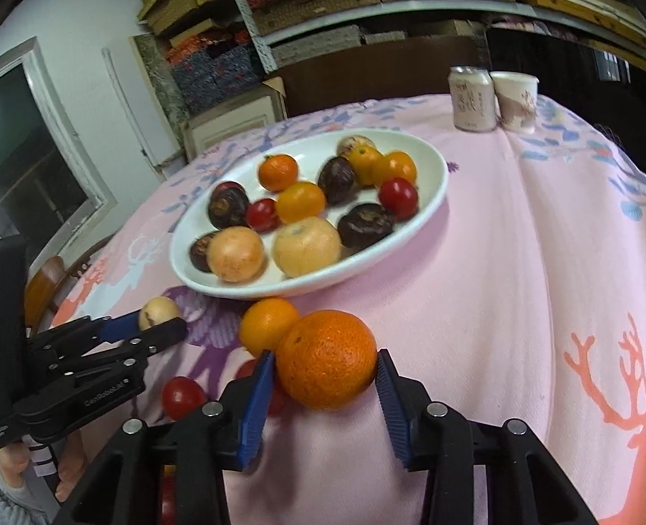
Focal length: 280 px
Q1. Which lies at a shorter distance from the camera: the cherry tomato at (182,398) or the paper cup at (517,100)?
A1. Closer: the cherry tomato

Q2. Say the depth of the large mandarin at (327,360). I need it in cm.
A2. I'd say 9.9 centimetres.

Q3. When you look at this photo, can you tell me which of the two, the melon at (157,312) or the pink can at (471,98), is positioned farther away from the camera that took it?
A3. The pink can is deeper.

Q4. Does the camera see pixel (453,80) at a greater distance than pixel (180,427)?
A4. Yes.

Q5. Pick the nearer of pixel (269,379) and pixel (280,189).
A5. Pixel (269,379) is the nearer one.

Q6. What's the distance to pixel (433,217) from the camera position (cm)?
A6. Roughly 20.6 centimetres from the viewpoint.

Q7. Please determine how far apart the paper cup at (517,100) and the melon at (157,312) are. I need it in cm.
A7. 46.6 centimetres or so.

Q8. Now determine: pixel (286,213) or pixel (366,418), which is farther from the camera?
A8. pixel (286,213)

